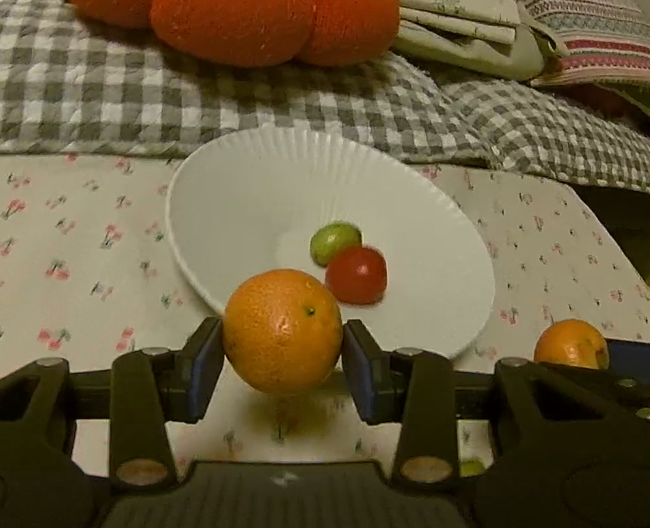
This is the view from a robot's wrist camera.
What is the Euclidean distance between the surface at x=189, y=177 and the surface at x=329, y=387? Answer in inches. 5.9in
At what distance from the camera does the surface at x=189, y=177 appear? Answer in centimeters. 28.7cm
